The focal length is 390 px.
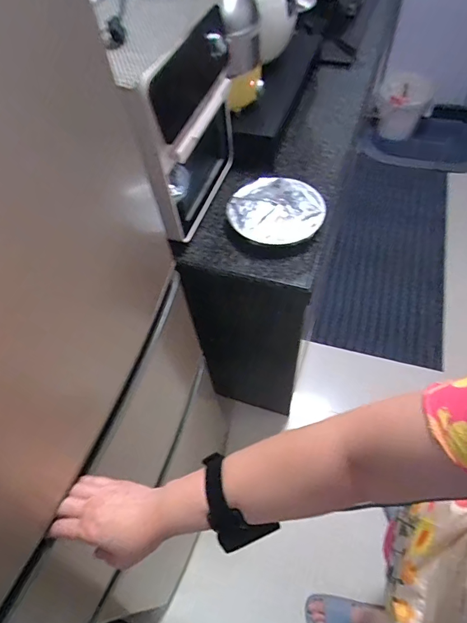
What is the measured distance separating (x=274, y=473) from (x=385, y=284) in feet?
5.28

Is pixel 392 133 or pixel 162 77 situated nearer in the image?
pixel 162 77

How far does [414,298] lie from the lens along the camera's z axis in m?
1.80

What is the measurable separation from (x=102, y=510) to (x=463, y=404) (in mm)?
366

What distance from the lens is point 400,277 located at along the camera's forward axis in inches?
71.38

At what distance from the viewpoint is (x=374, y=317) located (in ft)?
5.95

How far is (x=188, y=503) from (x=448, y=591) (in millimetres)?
387

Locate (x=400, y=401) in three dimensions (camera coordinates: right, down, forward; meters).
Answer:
(0.141, 0.076, 0.328)

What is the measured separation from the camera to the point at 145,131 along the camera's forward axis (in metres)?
0.59

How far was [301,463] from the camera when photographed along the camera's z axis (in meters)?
0.35

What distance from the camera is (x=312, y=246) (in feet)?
2.67

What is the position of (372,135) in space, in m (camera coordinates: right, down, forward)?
(0.696, -0.881, 1.948)

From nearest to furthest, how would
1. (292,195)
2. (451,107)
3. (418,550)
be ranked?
1. (418,550)
2. (292,195)
3. (451,107)

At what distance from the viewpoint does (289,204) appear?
841 millimetres

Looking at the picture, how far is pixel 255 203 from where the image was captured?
843 millimetres

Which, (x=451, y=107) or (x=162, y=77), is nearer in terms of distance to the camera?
(x=162, y=77)

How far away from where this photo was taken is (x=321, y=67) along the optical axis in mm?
1277

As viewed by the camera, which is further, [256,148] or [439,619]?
[256,148]

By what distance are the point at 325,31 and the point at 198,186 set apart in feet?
3.09

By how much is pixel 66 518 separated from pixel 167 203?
51.1 centimetres

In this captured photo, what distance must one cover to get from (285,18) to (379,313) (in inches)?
48.32

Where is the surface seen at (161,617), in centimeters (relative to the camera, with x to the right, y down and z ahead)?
(-20.9, 88.8, 113.0)

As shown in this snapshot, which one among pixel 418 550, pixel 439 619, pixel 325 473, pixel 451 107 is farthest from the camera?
pixel 451 107
